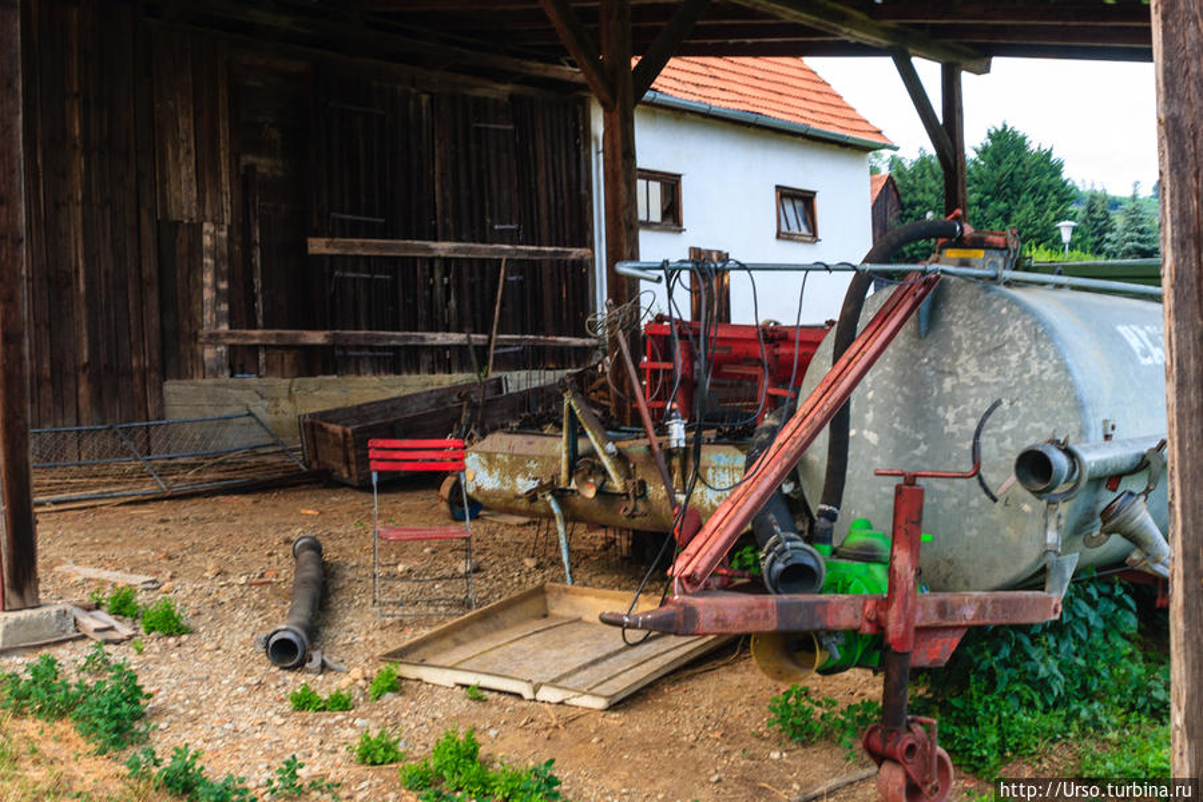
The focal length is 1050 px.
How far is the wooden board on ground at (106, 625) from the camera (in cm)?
543.8
